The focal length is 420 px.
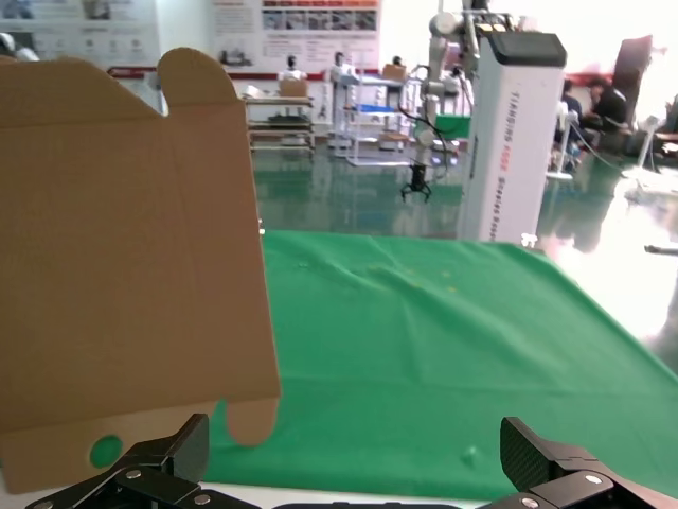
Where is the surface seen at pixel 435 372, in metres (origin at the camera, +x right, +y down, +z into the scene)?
(0.100, 0.123, 0.438)

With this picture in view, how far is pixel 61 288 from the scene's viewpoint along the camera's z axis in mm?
285

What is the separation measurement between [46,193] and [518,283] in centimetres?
59.4

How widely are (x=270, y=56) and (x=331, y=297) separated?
16.961ft

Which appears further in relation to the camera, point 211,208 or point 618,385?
point 618,385

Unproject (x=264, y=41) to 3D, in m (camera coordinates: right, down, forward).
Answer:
(-0.928, -2.593, 4.981)

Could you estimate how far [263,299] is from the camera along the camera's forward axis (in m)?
0.312

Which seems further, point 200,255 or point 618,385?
point 618,385

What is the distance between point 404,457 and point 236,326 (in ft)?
0.572

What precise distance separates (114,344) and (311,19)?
213.33 inches

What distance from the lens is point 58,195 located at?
26.2 cm

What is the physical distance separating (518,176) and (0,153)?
1629 mm

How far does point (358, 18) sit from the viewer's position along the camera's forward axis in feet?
15.999

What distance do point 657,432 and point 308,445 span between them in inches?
12.33

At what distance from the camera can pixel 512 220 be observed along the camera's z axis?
165.9 cm

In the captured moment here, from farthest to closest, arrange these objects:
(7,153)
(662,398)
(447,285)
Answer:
(447,285), (662,398), (7,153)

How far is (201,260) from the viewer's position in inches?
11.50

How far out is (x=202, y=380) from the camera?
0.332 meters

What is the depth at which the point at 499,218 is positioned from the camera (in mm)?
1657

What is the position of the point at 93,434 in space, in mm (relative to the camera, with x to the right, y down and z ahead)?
(-199, 142, 329)

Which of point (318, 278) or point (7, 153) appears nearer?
point (7, 153)

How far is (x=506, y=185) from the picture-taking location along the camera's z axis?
1606mm

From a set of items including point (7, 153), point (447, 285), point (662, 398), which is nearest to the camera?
point (7, 153)
